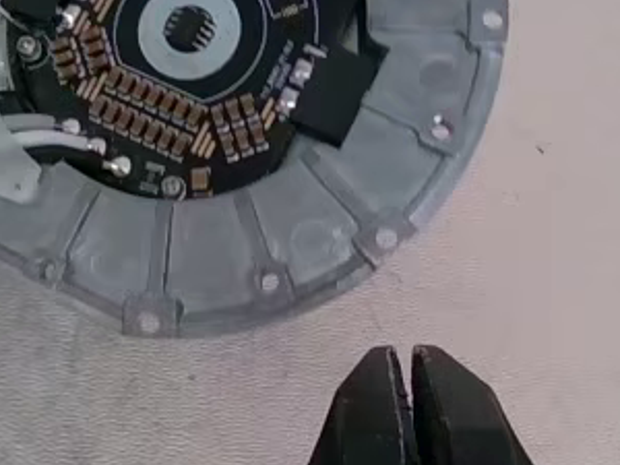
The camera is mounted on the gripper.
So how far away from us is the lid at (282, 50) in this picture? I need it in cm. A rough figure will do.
12 cm from the camera.
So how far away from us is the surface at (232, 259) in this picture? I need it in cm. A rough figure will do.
11 cm from the camera.
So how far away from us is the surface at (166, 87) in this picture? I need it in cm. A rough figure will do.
12 cm from the camera.
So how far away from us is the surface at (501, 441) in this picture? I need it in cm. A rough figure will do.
8 cm from the camera.
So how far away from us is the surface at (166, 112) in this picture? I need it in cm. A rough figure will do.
12 cm from the camera.
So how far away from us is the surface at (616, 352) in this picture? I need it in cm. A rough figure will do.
19 cm from the camera.
